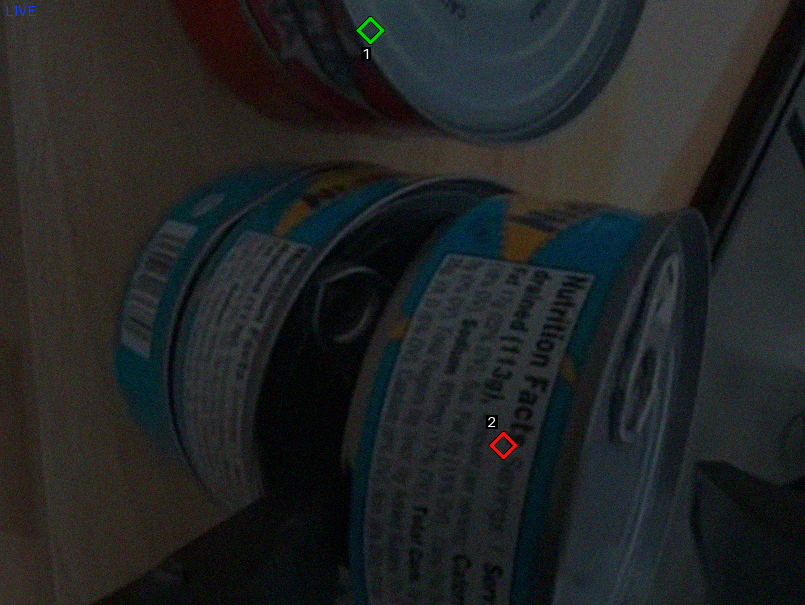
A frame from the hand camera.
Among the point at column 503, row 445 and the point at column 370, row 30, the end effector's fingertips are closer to the point at column 503, row 445.
